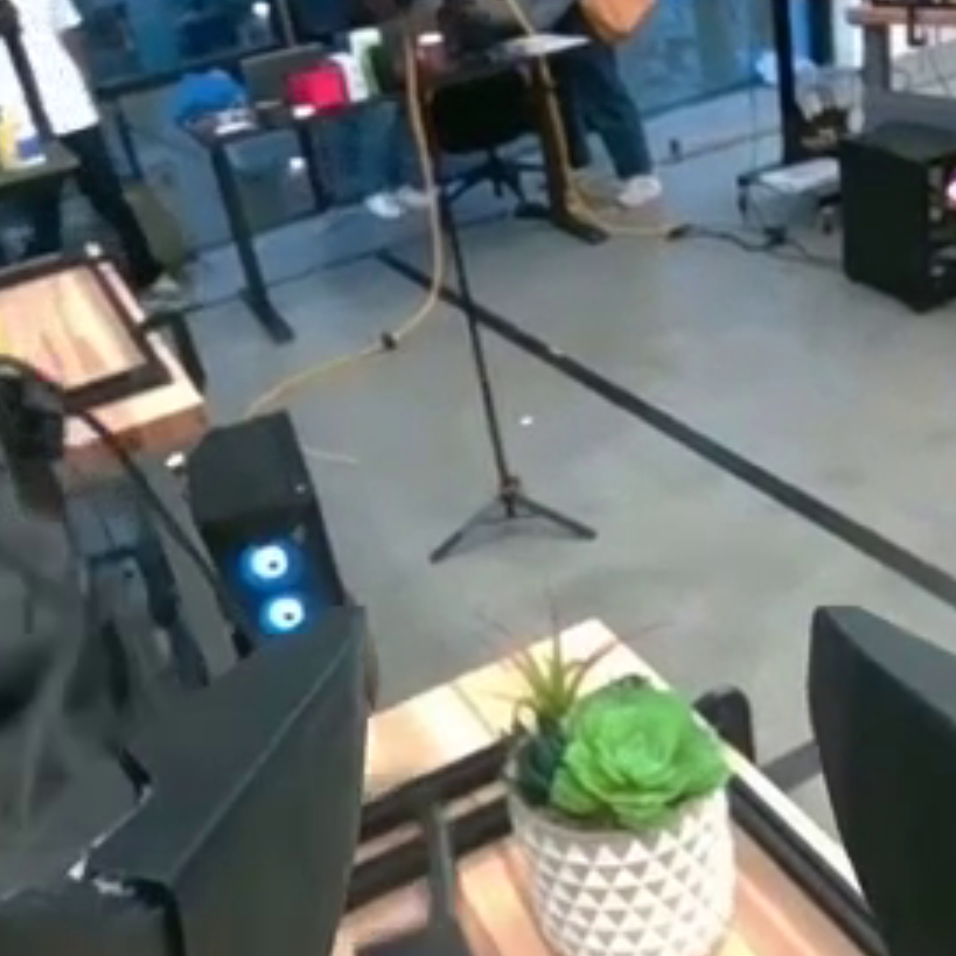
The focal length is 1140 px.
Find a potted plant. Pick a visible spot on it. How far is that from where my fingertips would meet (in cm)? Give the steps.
Where the fingertips would meet: at (617, 665), depth ≈ 10.9 cm
Potted plant: at (618, 772), depth ≈ 64.8 cm
Forward = object depth − fingertip depth = 64.8 − 10.9 = 53.9 cm
Right of the fingertips ≈ 5.3 cm
Down from the fingertips ≈ 15.2 cm
Total distance = √(forward² + right² + down²) = √(53.9² + 5.3² + 15.2²) = 56.3 cm
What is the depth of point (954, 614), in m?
2.33
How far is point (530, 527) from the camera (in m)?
2.96
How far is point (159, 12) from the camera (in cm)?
482.9
